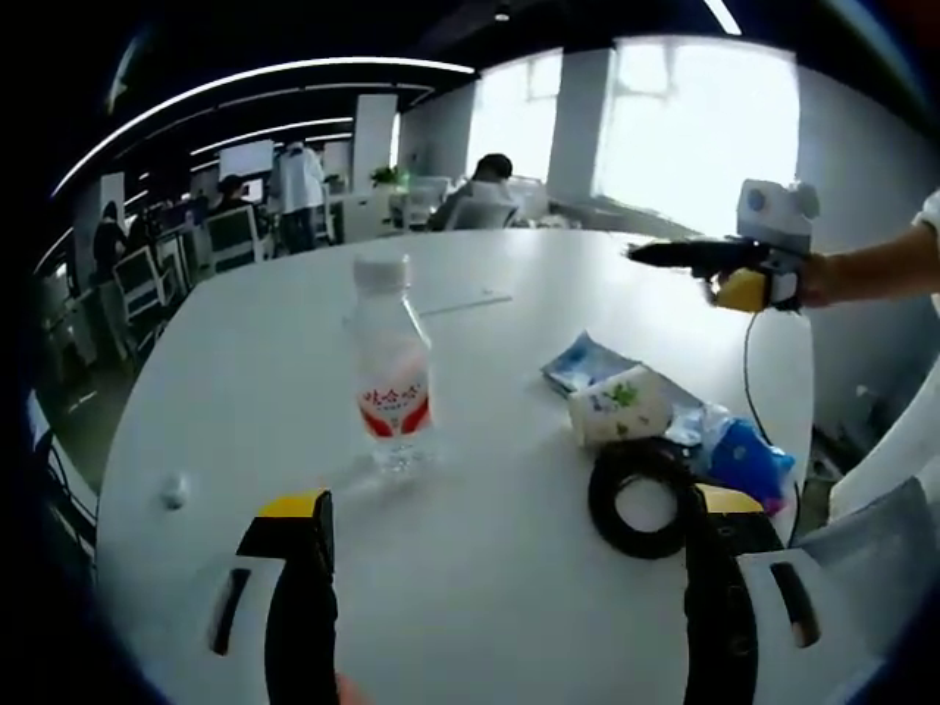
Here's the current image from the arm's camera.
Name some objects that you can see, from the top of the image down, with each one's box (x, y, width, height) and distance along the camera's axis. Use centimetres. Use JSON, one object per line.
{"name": "green potted plant", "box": [370, 166, 31, 21], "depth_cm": 289.7}
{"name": "office chair", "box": [408, 176, 46, 31], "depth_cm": 277.7}
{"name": "office chair", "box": [507, 176, 42, 44], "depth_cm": 222.1}
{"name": "office chair", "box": [402, 187, 39, 44], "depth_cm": 280.9}
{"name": "office chair", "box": [313, 187, 23, 58], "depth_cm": 228.5}
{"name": "office chair", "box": [445, 197, 73, 34], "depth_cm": 147.5}
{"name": "white bottle cap", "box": [354, 254, 57, 38], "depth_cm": 15.1}
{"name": "clear plastic bottle", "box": [350, 256, 83, 217], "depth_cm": 16.9}
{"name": "white paper cup", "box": [567, 366, 106, 80], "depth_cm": 25.5}
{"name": "blue plastic packet", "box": [704, 416, 91, 100], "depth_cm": 21.6}
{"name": "black tape roll", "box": [588, 439, 113, 121], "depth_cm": 26.0}

